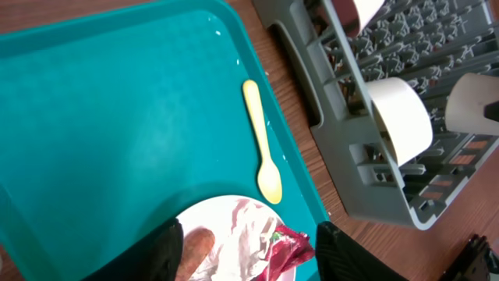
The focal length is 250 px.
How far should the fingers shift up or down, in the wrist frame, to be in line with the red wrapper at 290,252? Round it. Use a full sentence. To line the gripper up with the red wrapper at 290,252 in its own frame, it must move 17 centimetres down.
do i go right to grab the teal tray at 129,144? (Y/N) N.
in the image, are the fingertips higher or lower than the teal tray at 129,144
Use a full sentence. The fingertips are lower in the image.
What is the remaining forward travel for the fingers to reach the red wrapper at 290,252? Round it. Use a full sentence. Along the tool axis, the red wrapper at 290,252 sits beyond the tool tip by 13 centimetres.
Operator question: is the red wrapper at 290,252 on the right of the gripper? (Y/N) Y.
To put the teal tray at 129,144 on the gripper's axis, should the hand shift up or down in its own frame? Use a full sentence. In the gripper's own frame, the vertical direction toward the teal tray at 129,144 is down.
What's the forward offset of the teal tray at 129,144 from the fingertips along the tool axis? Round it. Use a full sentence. The teal tray at 129,144 lies ahead of the gripper tips, along the gripper axis, by 17 centimetres.
